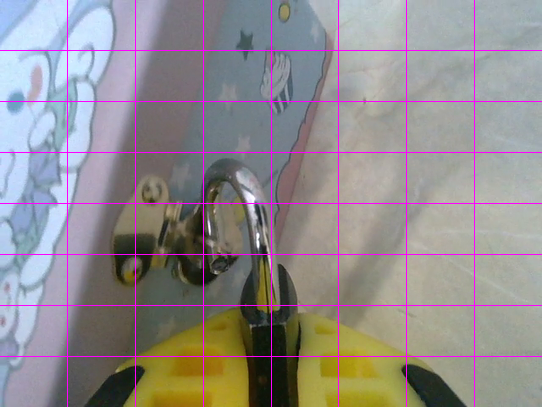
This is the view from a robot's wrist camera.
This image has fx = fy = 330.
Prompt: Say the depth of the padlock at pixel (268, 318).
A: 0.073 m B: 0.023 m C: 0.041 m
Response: A

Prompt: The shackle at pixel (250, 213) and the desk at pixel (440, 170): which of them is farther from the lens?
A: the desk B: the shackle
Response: A

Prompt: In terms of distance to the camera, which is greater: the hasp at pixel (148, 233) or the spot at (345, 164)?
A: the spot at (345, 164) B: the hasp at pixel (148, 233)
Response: A

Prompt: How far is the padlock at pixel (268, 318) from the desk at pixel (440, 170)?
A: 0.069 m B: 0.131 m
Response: A

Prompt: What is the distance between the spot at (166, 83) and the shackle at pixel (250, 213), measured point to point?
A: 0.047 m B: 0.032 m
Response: B

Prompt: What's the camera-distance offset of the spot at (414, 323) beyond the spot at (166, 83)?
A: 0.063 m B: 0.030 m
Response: B

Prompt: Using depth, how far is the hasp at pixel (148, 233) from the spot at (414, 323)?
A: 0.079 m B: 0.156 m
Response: A

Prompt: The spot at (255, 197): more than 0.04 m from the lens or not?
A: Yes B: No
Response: A

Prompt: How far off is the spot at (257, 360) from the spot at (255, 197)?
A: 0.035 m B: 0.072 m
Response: A

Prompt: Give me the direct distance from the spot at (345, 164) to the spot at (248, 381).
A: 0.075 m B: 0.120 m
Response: A

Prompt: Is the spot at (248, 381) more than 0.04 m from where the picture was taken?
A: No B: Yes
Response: B

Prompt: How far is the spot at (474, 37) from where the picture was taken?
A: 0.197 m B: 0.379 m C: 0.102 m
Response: C

